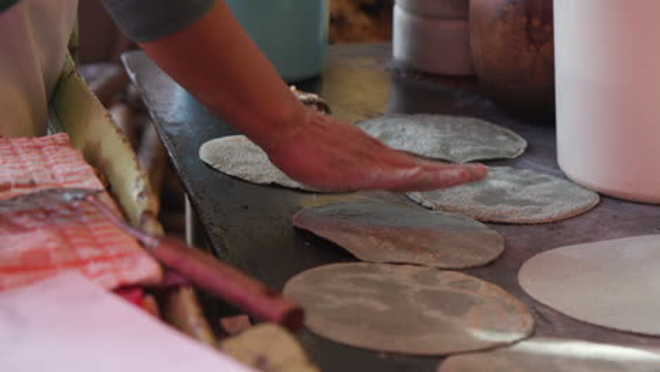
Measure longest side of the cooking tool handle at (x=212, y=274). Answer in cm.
Roughly 13.4 centimeters.
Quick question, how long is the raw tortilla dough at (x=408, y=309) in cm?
Roughly 17.0 centimeters.
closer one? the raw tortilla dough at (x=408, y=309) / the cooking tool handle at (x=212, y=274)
The cooking tool handle.
